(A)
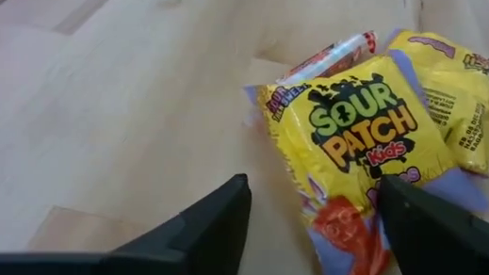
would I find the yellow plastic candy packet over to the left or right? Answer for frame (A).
Right.
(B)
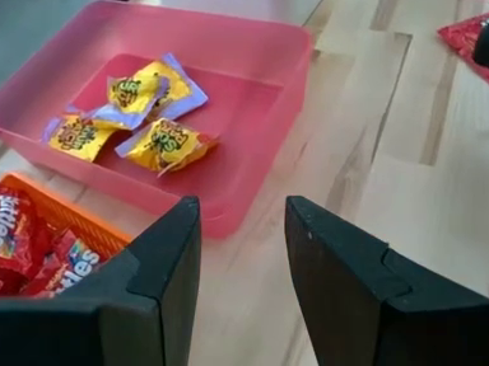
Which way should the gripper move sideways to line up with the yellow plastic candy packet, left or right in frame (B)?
Left.
